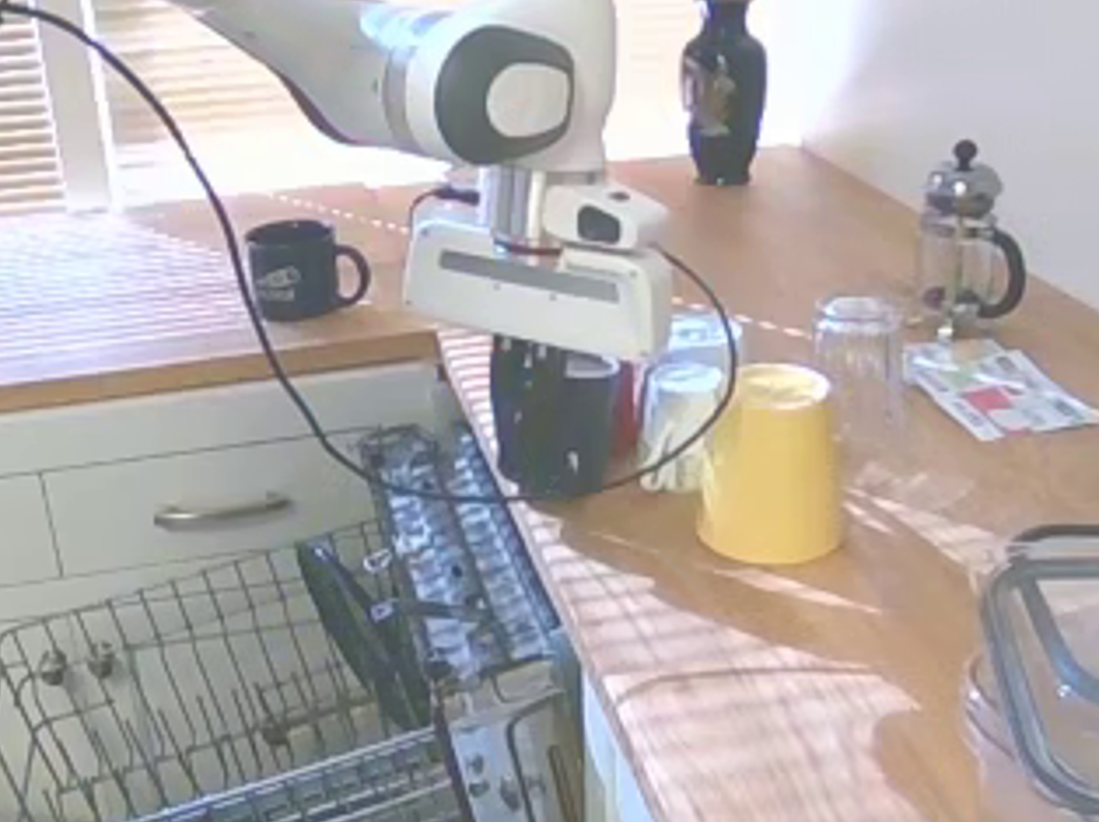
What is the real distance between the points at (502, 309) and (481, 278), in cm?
2.7
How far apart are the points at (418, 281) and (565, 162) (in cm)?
15.7
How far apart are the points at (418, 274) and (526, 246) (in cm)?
9.9
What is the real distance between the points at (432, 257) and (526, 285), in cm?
7.9
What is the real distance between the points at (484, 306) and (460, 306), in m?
0.021
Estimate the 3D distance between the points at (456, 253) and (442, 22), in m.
0.194
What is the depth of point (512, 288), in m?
0.959
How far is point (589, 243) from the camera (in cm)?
90.4
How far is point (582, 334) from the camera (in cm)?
93.9
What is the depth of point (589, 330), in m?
0.936
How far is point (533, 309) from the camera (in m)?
0.954
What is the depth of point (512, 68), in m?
0.824
